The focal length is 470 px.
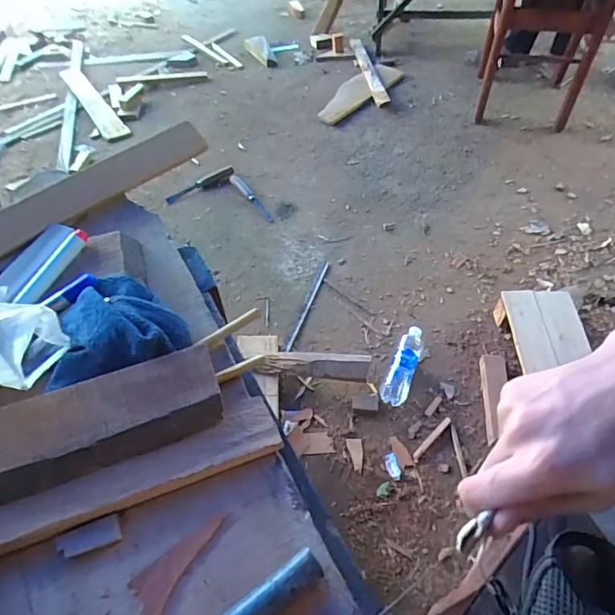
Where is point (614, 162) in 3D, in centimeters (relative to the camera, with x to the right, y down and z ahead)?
(106.9, -50.5, 162.2)

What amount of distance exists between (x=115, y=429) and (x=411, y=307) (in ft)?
3.33

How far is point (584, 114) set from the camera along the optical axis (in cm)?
179.3

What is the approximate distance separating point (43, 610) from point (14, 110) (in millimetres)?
2373

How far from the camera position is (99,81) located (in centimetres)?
223.3

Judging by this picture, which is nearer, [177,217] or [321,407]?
[321,407]

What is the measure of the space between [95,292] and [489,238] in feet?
4.13

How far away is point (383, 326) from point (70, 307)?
3.012ft

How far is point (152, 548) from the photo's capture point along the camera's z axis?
0.34 metres

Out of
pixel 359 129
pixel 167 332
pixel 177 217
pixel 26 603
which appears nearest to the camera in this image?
pixel 26 603

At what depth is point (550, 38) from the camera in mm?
2079

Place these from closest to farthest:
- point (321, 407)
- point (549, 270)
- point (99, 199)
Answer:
point (99, 199) < point (321, 407) < point (549, 270)

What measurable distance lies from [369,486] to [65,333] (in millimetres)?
782

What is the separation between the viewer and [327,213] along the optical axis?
1.52 m

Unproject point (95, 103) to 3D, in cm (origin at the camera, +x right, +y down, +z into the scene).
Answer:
(-91.8, -88.7, 202.2)

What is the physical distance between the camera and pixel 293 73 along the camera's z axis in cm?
213.2

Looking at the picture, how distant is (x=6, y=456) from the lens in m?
0.34

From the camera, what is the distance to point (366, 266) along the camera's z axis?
137.1 centimetres

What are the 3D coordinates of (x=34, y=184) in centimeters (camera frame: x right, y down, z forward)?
(-34.8, -15.7, 59.4)

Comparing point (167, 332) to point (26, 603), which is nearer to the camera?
point (26, 603)

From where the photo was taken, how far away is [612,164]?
5.305 ft

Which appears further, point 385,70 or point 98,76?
point 98,76

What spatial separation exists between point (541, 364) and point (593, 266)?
423mm
